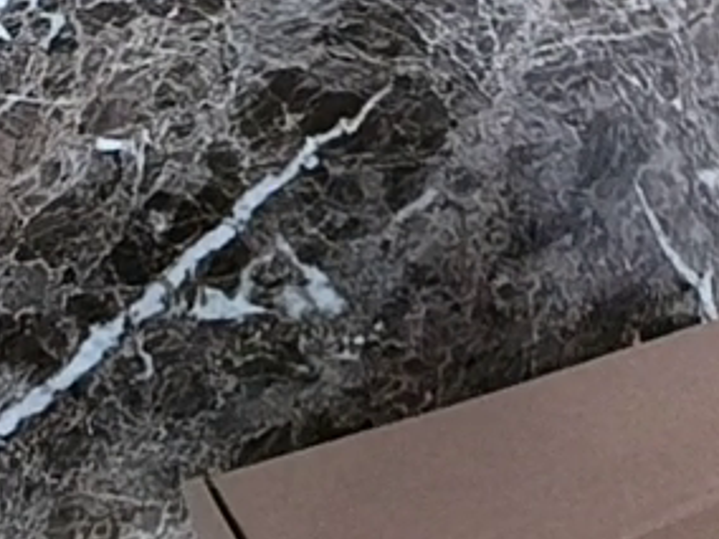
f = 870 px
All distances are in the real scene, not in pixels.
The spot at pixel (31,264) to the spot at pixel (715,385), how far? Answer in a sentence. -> The actual distance between the spot at pixel (31,264) and the spot at pixel (715,385) is close to 17.8 cm.
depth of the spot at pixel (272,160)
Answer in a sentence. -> Along the camera's viewing axis, the spot at pixel (272,160) is 25.2 cm out.
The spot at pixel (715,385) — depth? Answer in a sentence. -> From the viewpoint of this photo, the spot at pixel (715,385) is 19.4 cm away.
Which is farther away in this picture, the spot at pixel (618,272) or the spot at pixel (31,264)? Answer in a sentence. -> Between the spot at pixel (618,272) and the spot at pixel (31,264), the more distant from the lens is the spot at pixel (618,272).
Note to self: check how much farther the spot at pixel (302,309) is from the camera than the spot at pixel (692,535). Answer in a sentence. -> Relative to the camera, the spot at pixel (302,309) is deeper than the spot at pixel (692,535) by 11.6 cm.
